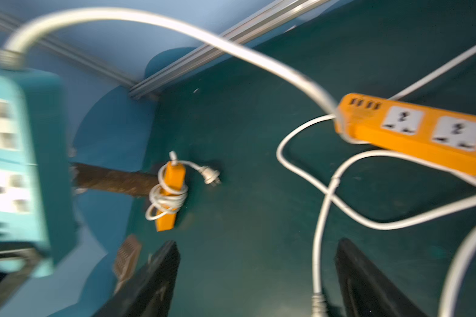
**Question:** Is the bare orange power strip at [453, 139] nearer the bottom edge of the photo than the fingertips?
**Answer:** No

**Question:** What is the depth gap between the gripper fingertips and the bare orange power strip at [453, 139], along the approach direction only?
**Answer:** 12.9 centimetres

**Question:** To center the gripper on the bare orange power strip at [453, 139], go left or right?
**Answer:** Right

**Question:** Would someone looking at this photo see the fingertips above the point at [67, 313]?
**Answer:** Yes

